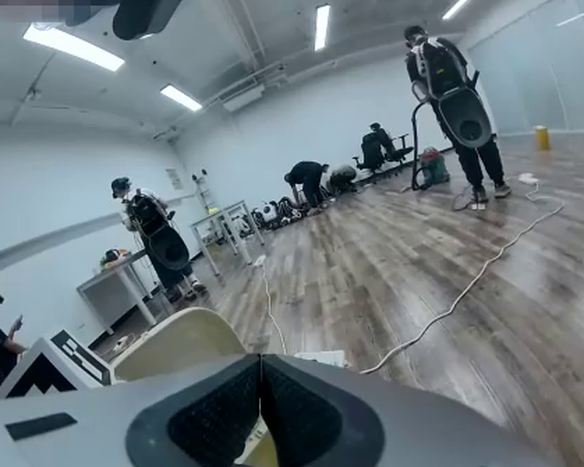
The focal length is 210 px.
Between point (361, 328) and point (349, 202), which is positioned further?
point (349, 202)

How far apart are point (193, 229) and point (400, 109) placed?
4972 millimetres

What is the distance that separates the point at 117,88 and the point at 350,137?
15.049 ft

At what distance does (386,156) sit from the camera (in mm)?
4129

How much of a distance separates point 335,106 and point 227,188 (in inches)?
125.66

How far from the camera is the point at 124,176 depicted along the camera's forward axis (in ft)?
9.747

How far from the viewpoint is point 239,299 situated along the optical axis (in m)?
1.703

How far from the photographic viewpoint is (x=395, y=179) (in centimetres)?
382.1

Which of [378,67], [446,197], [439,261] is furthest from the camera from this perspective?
[378,67]

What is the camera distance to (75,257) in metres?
1.827

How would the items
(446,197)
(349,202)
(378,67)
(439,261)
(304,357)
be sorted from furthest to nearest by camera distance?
(378,67)
(349,202)
(446,197)
(439,261)
(304,357)

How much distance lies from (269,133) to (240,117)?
0.807 metres

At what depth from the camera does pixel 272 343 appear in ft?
3.355

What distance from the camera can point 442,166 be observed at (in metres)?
2.405

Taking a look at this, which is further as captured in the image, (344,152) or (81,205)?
(344,152)

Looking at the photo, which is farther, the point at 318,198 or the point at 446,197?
the point at 318,198

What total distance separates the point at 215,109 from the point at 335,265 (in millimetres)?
4875

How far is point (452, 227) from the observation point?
4.523ft

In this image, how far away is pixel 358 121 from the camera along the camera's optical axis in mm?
4443

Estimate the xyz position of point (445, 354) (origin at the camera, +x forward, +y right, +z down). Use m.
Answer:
(0.601, 0.553, 0.410)

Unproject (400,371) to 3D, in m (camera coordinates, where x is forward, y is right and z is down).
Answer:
(0.620, 0.394, 0.470)

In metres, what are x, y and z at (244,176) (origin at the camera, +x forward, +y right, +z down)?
(4.974, -1.134, -1.412)

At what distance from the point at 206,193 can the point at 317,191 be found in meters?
3.054
